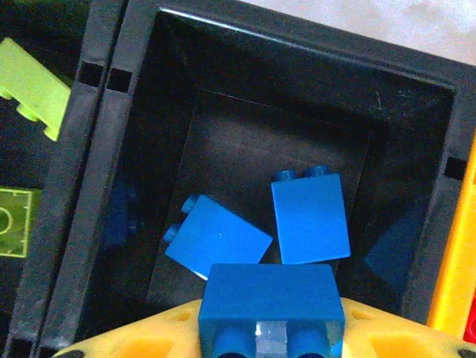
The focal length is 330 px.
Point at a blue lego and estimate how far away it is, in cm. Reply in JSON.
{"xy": [271, 325], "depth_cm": 7.2}
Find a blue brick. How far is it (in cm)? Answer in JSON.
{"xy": [212, 236], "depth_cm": 14.7}
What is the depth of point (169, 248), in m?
0.146
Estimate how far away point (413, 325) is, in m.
0.074
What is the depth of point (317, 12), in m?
0.185
